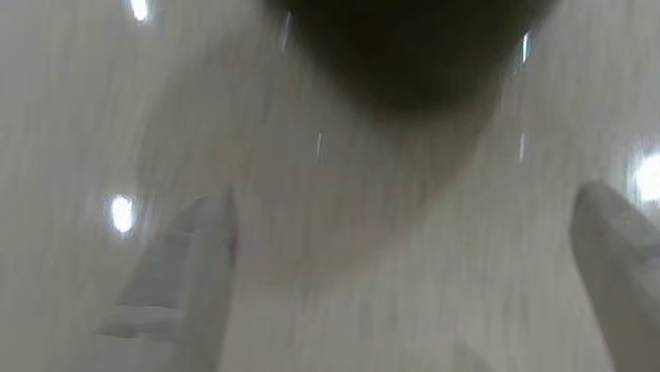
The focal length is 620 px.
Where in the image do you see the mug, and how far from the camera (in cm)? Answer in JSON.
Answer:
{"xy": [405, 4], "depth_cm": 15.2}

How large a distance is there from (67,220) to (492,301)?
0.465 feet

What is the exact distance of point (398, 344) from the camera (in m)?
0.181

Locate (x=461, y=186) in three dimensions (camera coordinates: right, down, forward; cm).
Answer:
(4.2, 0.0, 19.6)

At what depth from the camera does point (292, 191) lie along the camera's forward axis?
8.01 inches

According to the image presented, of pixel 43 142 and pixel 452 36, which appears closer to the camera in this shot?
pixel 452 36

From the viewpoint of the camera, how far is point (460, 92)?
0.206 metres

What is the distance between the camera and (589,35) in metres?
0.208

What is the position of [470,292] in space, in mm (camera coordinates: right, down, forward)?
(42, 32, 184)

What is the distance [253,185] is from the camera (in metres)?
0.206

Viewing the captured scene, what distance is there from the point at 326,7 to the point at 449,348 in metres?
0.101

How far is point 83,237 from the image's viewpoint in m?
0.208

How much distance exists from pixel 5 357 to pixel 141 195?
67 mm

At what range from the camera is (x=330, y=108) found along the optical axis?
21.3cm

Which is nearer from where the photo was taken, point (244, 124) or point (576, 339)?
point (576, 339)

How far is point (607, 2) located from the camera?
0.212 m

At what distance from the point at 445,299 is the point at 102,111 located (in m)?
0.136
